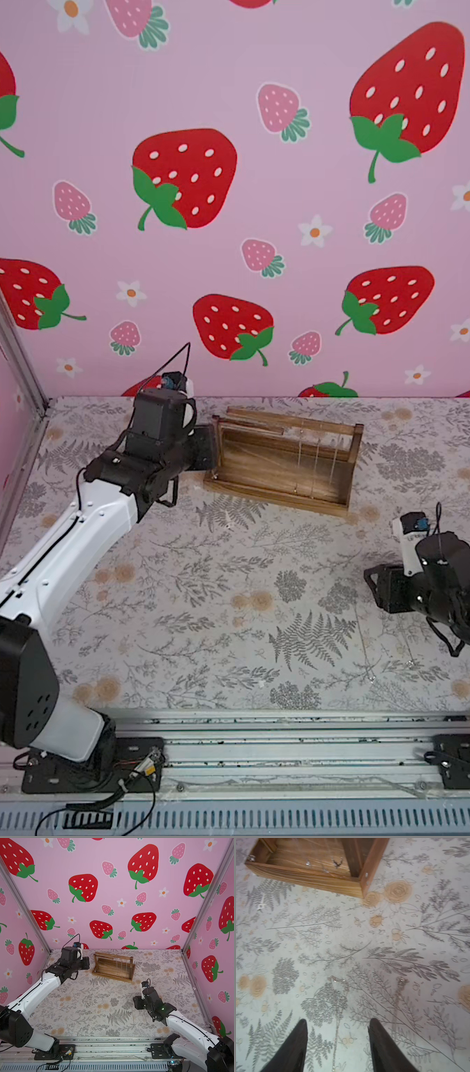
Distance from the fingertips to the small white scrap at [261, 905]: 28 cm.
